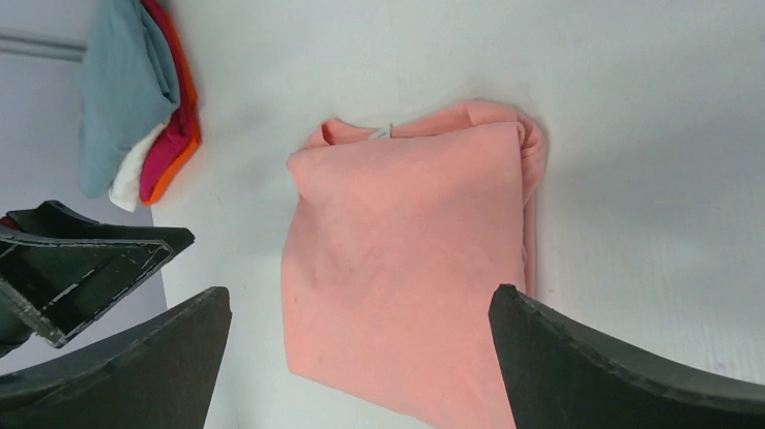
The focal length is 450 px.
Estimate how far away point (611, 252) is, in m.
0.26
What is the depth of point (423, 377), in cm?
32.3
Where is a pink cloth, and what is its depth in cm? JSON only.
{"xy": [410, 237], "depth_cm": 32.4}
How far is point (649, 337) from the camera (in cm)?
24.9
